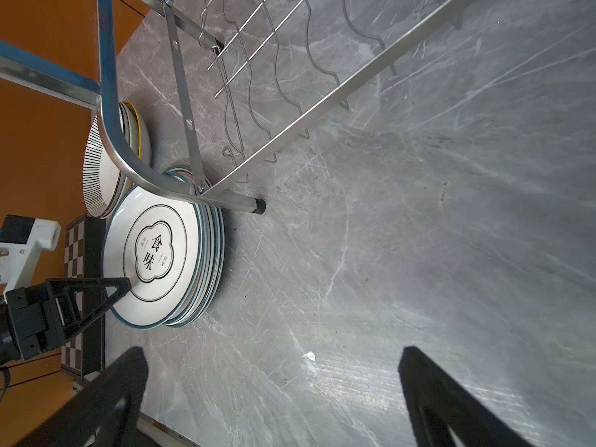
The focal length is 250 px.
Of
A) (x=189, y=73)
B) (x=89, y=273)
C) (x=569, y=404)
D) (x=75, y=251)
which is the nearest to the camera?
(x=569, y=404)

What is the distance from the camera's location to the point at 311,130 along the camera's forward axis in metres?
0.25

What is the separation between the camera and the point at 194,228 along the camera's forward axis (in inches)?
11.58

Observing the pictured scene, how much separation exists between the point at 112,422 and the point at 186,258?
238 millimetres

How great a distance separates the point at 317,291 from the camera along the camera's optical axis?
0.24 meters

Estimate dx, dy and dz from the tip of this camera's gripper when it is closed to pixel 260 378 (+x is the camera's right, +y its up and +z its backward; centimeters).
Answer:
(-3.4, -10.6, -17.3)

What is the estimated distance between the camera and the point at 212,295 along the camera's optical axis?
284 mm

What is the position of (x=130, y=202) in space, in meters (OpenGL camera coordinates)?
(-0.241, 0.029, -0.341)

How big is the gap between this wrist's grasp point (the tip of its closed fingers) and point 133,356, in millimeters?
52

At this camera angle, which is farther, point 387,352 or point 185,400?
point 185,400

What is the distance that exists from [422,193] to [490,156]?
4.4cm

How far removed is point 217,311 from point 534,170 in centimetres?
31.7

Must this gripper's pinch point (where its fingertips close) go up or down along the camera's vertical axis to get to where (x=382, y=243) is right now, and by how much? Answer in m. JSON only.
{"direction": "up", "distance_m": 0.034}

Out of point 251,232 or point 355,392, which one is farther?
point 251,232

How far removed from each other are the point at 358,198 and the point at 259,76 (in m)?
0.19

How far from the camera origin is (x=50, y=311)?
0.24 metres

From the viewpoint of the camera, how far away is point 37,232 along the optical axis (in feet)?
0.88

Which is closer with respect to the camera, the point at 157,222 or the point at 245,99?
the point at 245,99

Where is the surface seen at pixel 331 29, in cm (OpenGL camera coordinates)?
(3.2, 17.8, -24.7)

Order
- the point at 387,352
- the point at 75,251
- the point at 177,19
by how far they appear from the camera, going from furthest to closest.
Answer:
the point at 75,251, the point at 177,19, the point at 387,352

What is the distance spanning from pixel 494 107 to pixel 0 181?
889 mm

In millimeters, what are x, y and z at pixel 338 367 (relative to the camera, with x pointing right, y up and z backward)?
(34, -116, -223)

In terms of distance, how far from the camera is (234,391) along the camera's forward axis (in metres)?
0.29

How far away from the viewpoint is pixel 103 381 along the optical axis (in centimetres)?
7.3

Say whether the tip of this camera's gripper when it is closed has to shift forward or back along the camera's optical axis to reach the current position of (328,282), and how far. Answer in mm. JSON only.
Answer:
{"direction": "forward", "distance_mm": 138}

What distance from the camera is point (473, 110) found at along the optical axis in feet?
0.60

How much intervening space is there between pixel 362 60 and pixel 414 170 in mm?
107
